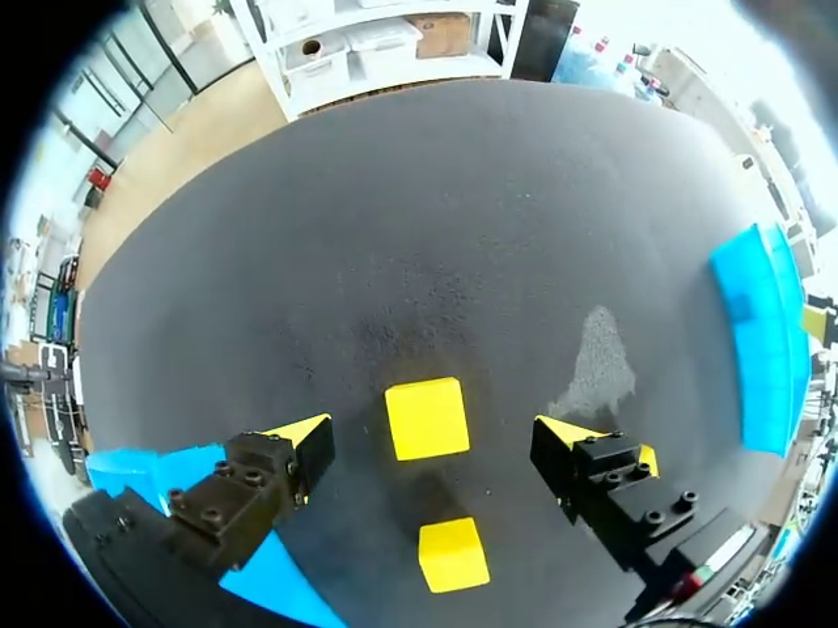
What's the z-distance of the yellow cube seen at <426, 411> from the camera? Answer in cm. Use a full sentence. The yellow cube seen at <426, 411> lies at roughly 10.6 cm from the camera.
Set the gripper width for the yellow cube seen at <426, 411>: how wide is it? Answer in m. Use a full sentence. Measured across, the yellow cube seen at <426, 411> comes to 0.030 m.
